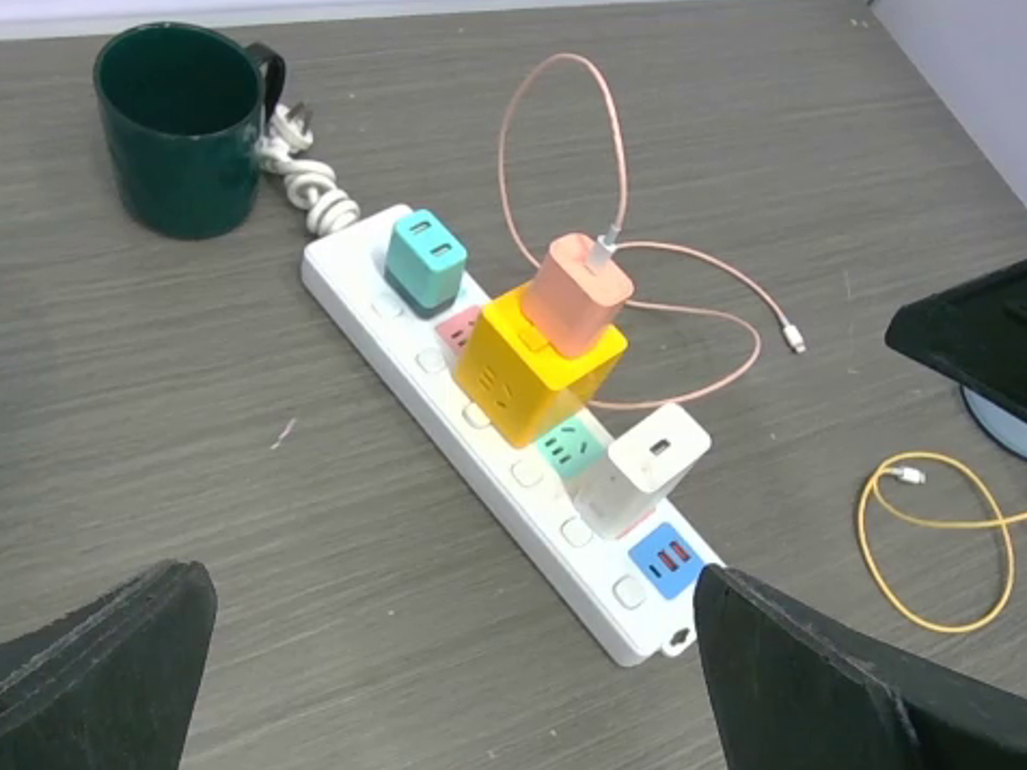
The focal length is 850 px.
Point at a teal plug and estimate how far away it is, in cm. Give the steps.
Location: (428, 259)
Edges: (393, 232), (457, 296)
Size in the image = sqrt((457 - 393)^2 + (296 - 232)^2) = 91 px
True size ≈ 4.9 cm
Distance from the camera = focal length * true size / size in the image = 850 * 4.9 / 91 = 45.8 cm
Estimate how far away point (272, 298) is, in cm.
50.4
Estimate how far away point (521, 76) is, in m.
0.645
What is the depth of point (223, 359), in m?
0.479
